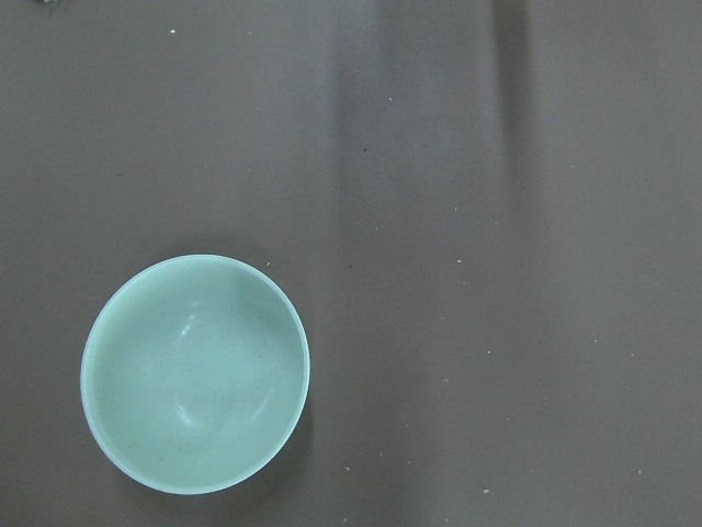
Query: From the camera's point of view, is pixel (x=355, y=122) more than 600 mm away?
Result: no
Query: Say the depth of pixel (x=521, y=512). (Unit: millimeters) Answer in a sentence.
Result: I'd estimate 319 mm.
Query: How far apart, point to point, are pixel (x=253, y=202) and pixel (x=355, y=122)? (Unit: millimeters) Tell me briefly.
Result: About 96 mm.
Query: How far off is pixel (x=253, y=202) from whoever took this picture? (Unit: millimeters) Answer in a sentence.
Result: It's about 370 mm away.
